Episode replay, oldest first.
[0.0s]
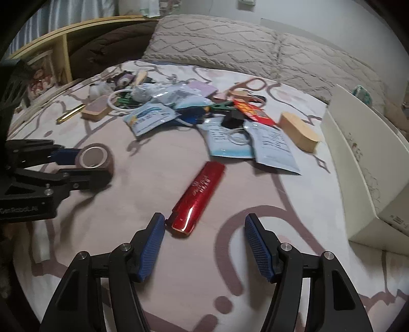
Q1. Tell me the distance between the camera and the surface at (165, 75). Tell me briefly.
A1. 420 millimeters or so.

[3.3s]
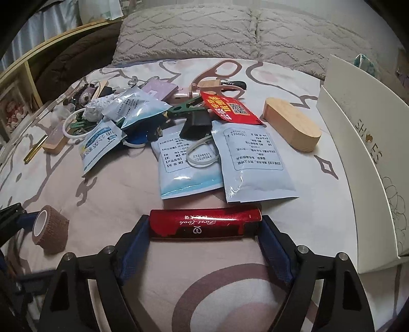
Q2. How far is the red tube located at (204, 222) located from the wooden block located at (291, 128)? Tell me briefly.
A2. Close to 134 millimeters.

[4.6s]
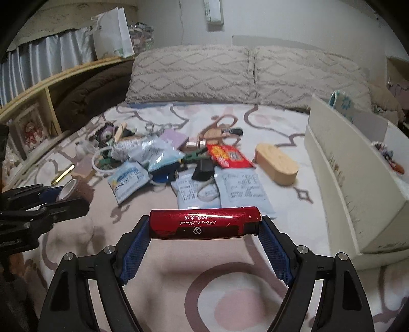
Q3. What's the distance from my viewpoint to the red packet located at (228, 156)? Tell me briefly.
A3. Looks like 254 millimeters.

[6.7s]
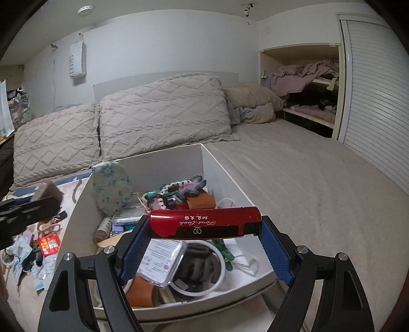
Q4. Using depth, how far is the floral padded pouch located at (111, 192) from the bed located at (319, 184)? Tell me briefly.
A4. Somewhere around 563 millimeters.

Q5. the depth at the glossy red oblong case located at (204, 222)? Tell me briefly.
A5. It's 104 millimeters away.

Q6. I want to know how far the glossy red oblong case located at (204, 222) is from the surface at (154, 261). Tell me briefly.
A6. Roughly 132 millimeters.

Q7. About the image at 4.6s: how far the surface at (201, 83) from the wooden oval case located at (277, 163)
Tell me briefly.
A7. It's about 571 millimeters.

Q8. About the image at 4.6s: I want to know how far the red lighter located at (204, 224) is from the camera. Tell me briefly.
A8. Approximately 103 millimeters.

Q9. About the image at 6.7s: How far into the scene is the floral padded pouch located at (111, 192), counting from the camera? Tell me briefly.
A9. Roughly 283 millimeters.

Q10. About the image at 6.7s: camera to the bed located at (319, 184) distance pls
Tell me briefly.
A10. About 402 millimeters from the camera.

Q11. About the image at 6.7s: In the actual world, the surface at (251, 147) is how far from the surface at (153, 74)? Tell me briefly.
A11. Looks like 905 millimeters.

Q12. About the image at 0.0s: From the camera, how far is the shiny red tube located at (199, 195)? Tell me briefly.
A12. About 132 millimeters from the camera.

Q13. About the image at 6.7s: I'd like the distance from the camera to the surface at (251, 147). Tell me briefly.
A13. 665 millimeters or so.

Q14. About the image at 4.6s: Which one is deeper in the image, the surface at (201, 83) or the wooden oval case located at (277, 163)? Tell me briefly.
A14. The surface at (201, 83) is farther.

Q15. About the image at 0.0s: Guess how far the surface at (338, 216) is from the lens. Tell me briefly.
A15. The depth is 134 millimeters.

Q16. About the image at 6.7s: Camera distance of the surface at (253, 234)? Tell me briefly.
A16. I'd say 104 millimeters.

